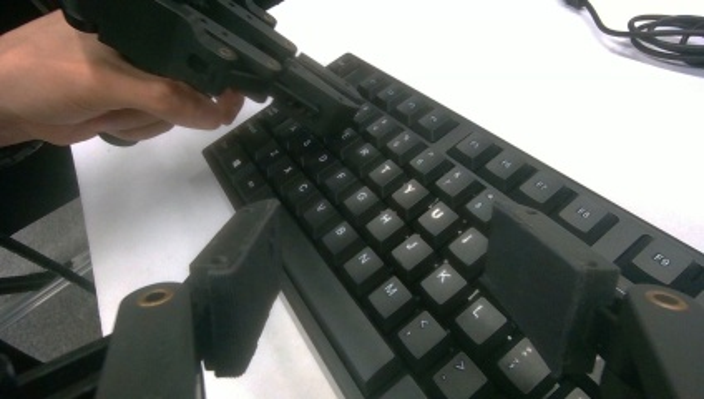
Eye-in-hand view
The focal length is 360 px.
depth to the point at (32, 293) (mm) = 1105
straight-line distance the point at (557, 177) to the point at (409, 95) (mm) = 96
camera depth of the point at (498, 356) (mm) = 121
